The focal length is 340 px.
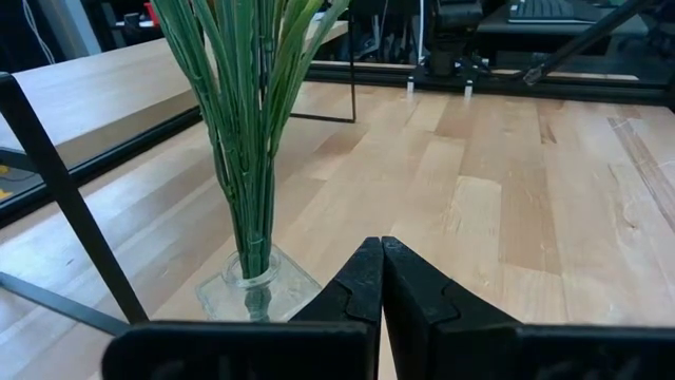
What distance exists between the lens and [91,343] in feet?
0.790

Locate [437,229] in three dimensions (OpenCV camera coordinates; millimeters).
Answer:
(92, 35, 325)

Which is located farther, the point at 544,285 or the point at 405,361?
the point at 544,285

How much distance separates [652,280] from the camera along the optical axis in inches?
10.35

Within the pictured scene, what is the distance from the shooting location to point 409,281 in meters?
0.074

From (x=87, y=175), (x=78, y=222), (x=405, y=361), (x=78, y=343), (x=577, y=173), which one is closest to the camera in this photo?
(x=405, y=361)

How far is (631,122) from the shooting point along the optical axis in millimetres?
496

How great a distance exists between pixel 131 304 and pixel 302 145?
0.318 meters

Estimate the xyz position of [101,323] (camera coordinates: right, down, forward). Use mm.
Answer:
(-180, 99, 255)

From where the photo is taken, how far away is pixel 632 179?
1.228 feet

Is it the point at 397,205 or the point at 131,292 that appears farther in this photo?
the point at 397,205

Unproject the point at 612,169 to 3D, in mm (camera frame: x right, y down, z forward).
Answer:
(317, -28, 395)

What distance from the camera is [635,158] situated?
0.412m

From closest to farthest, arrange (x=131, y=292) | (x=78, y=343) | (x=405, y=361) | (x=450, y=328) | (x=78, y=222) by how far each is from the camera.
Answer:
(x=450, y=328), (x=405, y=361), (x=78, y=222), (x=131, y=292), (x=78, y=343)

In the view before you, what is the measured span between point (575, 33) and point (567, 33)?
0.049 ft

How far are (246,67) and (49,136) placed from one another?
11.0 cm

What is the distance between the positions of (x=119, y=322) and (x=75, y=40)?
4.237 meters

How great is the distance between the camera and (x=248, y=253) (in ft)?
0.533

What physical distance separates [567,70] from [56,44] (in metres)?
4.269

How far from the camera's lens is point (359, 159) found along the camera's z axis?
444mm

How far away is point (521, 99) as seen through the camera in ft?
1.959

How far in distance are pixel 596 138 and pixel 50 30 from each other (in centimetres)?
436.2

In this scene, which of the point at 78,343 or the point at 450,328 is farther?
the point at 78,343
